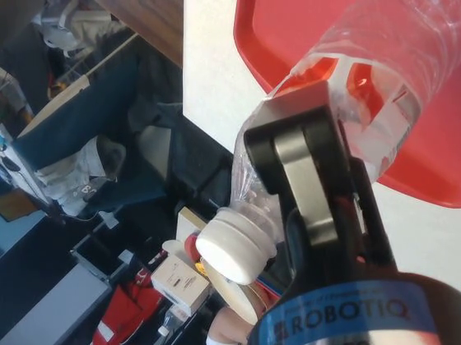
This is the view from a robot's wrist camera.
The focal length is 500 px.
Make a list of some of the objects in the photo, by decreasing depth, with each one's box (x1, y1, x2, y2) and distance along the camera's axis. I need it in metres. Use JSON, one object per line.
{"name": "white cardboard box", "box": [151, 255, 210, 315], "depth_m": 1.434}
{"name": "white cardboard box", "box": [176, 207, 206, 242], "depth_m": 1.292}

